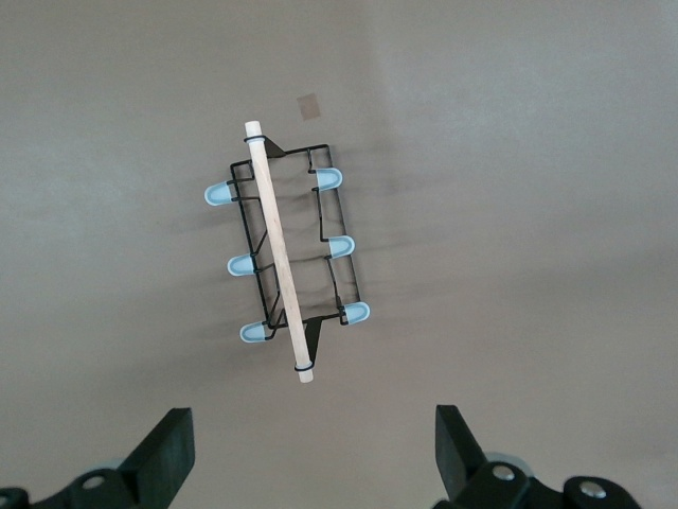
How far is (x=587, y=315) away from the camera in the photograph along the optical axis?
573 mm

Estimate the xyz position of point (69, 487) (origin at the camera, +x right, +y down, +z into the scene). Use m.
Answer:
(-0.068, 0.057, 0.101)

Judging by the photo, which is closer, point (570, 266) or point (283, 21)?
point (283, 21)

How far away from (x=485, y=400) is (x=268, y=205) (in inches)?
17.07

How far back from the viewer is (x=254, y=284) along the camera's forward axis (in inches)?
22.17

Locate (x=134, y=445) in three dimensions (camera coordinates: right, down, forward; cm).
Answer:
(-30.6, 27.4, 59.8)

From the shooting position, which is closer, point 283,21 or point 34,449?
point 283,21

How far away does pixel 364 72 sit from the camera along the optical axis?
1.708 feet

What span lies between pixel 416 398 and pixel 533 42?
0.499 meters

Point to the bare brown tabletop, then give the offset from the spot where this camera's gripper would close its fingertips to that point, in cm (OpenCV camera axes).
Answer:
(530, 212), offset (26.3, -12.5, 38.6)

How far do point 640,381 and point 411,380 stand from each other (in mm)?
333

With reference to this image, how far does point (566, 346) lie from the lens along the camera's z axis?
1.903ft

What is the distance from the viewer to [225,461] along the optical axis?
603 mm

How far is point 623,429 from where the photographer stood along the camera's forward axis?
1.971 ft

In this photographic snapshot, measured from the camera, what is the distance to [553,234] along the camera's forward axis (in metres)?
0.555

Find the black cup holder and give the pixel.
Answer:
(289, 261)

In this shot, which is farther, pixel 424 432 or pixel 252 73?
pixel 424 432

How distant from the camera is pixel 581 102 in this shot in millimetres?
528

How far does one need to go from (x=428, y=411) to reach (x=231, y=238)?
0.373 m
